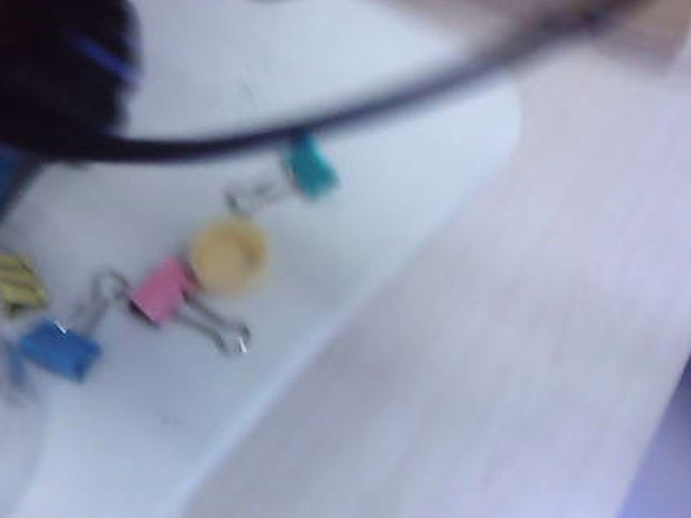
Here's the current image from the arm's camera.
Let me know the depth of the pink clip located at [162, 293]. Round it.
11 inches
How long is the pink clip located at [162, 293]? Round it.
1 inch
